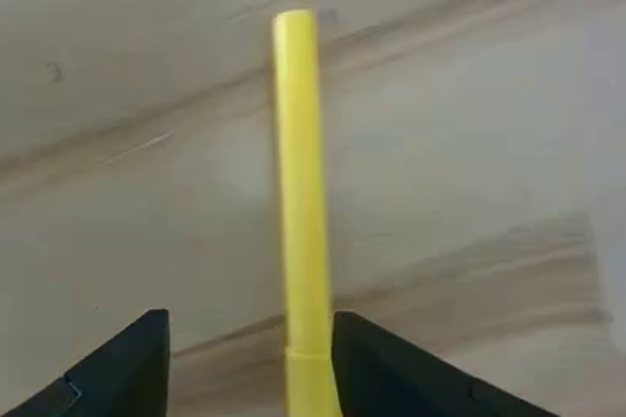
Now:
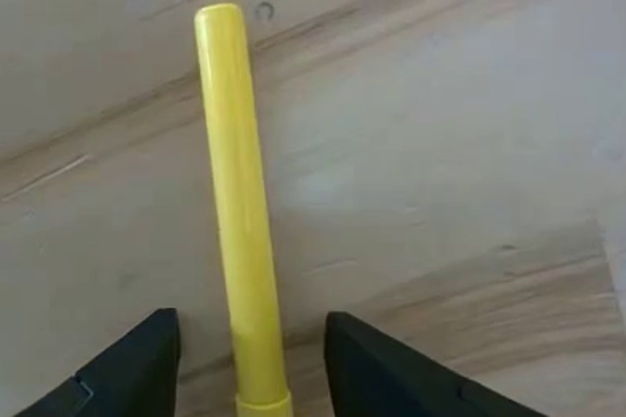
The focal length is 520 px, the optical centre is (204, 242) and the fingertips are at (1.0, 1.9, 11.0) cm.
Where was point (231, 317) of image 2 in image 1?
[286, 280]
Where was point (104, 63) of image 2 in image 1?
[192, 53]
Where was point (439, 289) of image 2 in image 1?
[459, 263]
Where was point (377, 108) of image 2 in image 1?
[415, 106]
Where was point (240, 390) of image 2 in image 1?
[291, 343]
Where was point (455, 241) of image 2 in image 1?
[473, 223]
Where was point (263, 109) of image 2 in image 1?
[325, 100]
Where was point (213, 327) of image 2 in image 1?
[266, 291]
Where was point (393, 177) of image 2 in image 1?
[425, 167]
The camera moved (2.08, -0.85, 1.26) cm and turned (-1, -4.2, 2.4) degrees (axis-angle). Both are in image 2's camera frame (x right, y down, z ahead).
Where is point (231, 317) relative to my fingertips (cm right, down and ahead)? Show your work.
Match in image 1: (286, 280)
Lens distortion: small
With the camera's turn undone = (286, 280) rotated by (1, 4.2, -2.4) degrees = (327, 267)
Shift in x = 327 - 231 = 96 px
Pixels from centre = 327 - 204 = 123 px
Depth = (focal length · move right - pixels from centre · move ahead) / shift = (520 · 2.08 - 123 · 1.26) / 96 = (1081.6 - 154.98) / 96 = 926.62 / 96 = 9.7 cm
Right of the camera = (x - centre x) · depth / focal length = (231 - 204) · 9.7 / 520 = 0.5 cm
Down from the camera = (y - centre y) · depth / focal length = (317 - 242) · 9.7 / 520 = 1.4 cm
Offset = (right, down, depth) - fingertips = (0.5, 1.4, 9.7) - (1.0, 1.9, 11.0) = (-0.5, -0.5, -1.3) cm
Would closing now pinch that exact spot? yes
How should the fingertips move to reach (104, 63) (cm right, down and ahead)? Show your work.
Match in image 1: (192, 53)
Lens distortion: small
With the camera's turn undone = (192, 53) rotated by (1, 4.2, -2.4) degrees = (222, 42)
Shift in x = 222 - 104 = 118 px
Pixels from centre = 222 - 204 = 18 px
Depth = (focal length · move right - pixels from centre · move ahead) / shift = (520 · 2.08 - 18 · 1.26) / 118 = (1081.6 - 22.68) / 118 = 1058.92 / 118 = 9.0 cm
Right of the camera = (x - centre x) · depth / focal length = (104 - 204) · 9.0 / 520 = -1.7 cm
Down from the camera = (y - centre y) · depth / focal length = (63 - 242) · 9.0 / 520 = -3.1 cm
Offset = (right, down, depth) - fingertips = (-1.7, -3.1, 9.0) - (1.0, 1.9, 11.0) = (-2.7, -5.0, -2.0) cm
Would closing now pinch that exact spot? no
